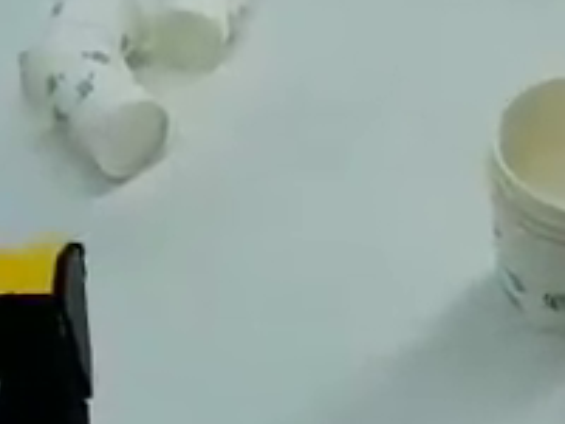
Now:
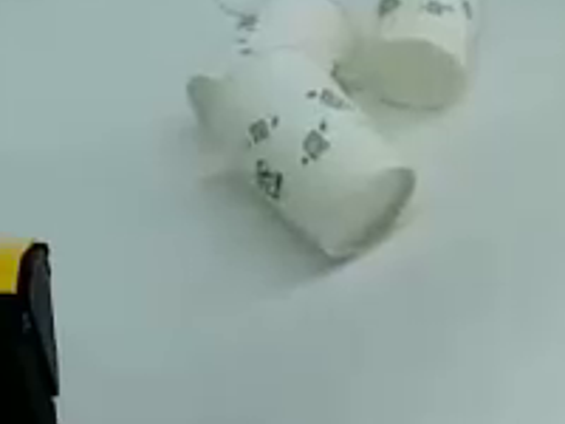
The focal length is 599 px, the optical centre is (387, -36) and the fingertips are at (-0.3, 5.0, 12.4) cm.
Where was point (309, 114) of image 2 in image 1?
[82, 69]
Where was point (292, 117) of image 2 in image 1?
[71, 72]
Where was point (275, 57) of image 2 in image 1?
[65, 33]
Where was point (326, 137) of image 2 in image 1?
[93, 83]
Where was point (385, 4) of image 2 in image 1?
out of view
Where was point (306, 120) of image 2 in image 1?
[80, 72]
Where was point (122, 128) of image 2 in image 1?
out of view
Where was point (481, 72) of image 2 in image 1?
[251, 34]
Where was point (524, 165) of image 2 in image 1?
[270, 104]
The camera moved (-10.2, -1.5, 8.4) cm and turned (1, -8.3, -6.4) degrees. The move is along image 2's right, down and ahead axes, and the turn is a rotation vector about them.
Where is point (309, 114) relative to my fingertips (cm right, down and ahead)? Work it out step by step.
In image 1: (82, 69)
Lens distortion: too large to triangulate
Depth ≈ 25.0 cm
Right of the camera ≈ -3.4 cm
Down from the camera ≈ 6.4 cm
From the fingertips = (right, down, depth) - fingertips = (-3.4, 6.4, 25.0) - (-0.3, 5.0, 12.4) = (-3.1, 1.4, 12.6) cm
If I closed now, would that point be between the fingertips? no
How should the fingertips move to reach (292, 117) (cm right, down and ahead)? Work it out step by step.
In image 1: (71, 72)
Lens distortion: too large to triangulate
Depth ≈ 24.9 cm
Right of the camera ≈ -4.1 cm
Down from the camera ≈ 6.5 cm
From the fingertips = (right, down, depth) - fingertips = (-4.1, 6.5, 24.9) - (-0.3, 5.0, 12.4) = (-3.8, 1.5, 12.5) cm
If I closed now, would that point be between the fingertips? no
